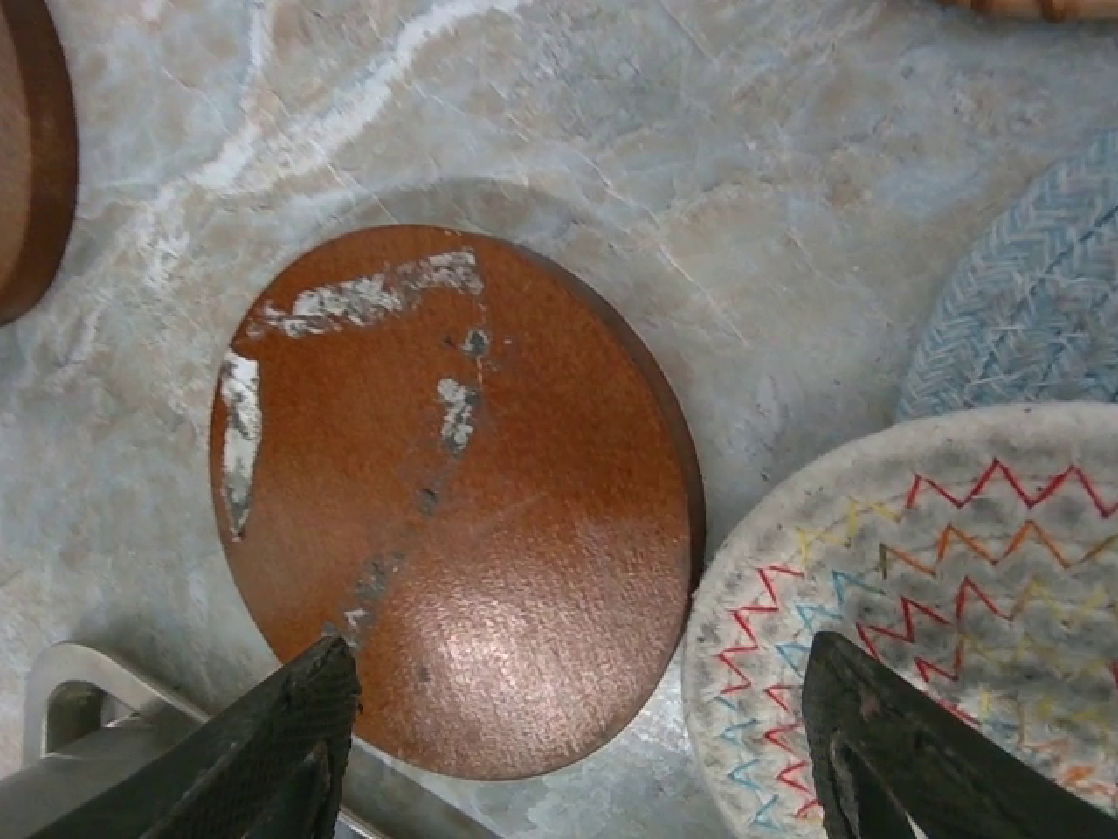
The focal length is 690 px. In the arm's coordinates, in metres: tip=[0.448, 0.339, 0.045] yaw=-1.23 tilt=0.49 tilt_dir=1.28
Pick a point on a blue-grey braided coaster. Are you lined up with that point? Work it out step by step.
Blue-grey braided coaster: at (1031, 315)
Where the gripper would land: (636, 600)
Offset right in the picture ~ 0.054 m
Offset up in the picture ~ 0.049 m
Picture right, in the arm's axes = (cos(yaw), sin(yaw)) = (cos(-1.23), sin(-1.23)) = (0.334, -0.942)
Picture up, in the arm's axes = (-sin(yaw), cos(yaw)) = (0.942, 0.334)
Move = offset right * picture right + offset up * picture up = 0.054 * (0.334, -0.942) + 0.049 * (0.942, 0.334) = (0.064, -0.035) m
Goal = tip + move = (0.448, 0.339) + (0.064, -0.035) = (0.512, 0.304) m
Distance to move = sqrt(0.064**2 + (-0.035)**2) = 0.073 m
Lined up (within 0.02 m)? 0.073 >= 0.02, so no
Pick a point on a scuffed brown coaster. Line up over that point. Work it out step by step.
Scuffed brown coaster: at (456, 507)
Where the gripper would land: (636, 600)
Offset right in the picture ~ -0.034 m
Offset up in the picture ~ 0.013 m
Picture right, in the arm's axes = (cos(yaw), sin(yaw)) = (cos(-1.23), sin(-1.23)) = (0.334, -0.942)
Picture up, in the arm's axes = (-sin(yaw), cos(yaw)) = (0.942, 0.334)
Move = offset right * picture right + offset up * picture up = -0.034 * (0.334, -0.942) + 0.013 * (0.942, 0.334) = (0.001, 0.036) m
Goal = tip + move = (0.448, 0.339) + (0.001, 0.036) = (0.449, 0.375) m
Distance to move = sqrt(0.001**2 + 0.036**2) = 0.036 m
Lined up before moving (within 0.02 m)? 0.036 >= 0.02, so no
